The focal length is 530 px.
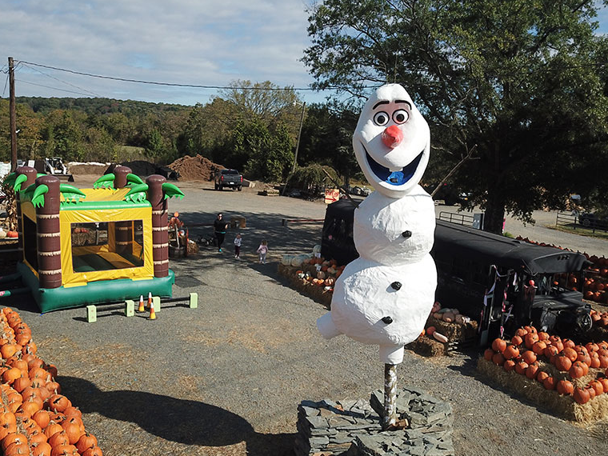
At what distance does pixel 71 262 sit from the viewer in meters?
12.1

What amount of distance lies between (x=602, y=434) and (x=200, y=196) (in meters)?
31.4

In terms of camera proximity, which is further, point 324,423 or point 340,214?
point 340,214

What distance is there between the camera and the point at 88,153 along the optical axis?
190 ft

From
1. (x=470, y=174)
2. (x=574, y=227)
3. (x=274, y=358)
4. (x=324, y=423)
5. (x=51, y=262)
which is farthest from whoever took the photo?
(x=574, y=227)

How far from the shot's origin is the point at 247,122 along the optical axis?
55.6 m

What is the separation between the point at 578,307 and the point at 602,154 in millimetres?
6514

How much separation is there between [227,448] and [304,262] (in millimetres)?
9033

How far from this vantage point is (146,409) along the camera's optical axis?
7.68 meters

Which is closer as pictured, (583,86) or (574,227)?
(583,86)

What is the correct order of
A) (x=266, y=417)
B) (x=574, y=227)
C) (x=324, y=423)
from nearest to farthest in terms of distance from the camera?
(x=324, y=423) < (x=266, y=417) < (x=574, y=227)

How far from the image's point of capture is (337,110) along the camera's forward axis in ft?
64.1

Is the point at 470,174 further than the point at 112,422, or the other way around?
the point at 470,174

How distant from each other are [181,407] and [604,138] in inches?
536

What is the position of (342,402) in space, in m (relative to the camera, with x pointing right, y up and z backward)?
(0.49, -2.22, -6.70)

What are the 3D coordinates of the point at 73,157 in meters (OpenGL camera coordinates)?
(-24.05, 7.38, -56.57)

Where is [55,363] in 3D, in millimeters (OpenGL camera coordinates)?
(-4217, -2308, -9192)

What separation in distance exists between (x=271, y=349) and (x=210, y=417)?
2755mm

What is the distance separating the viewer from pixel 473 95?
16715mm

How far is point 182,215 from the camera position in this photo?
88.5 ft

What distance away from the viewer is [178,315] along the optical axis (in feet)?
39.3

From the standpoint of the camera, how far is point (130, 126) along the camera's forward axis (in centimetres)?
8003

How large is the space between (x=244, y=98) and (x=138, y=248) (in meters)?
51.5
